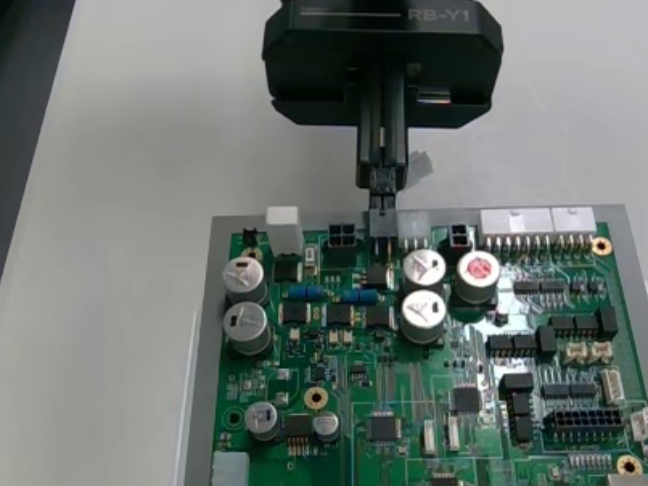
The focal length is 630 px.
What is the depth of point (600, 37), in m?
0.566
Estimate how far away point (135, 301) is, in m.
0.461
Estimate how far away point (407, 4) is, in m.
0.290
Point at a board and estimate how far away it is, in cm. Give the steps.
Position in the image: (451, 438)
Edges: (218, 390), (642, 382)
Span in pixels = √((642 - 218)² + (390 - 382)²) = 424 px
Real span ≈ 17.0 cm
Distance = focal length × real span / span in pixels = 630 × 17.0 / 424 = 25.3 cm
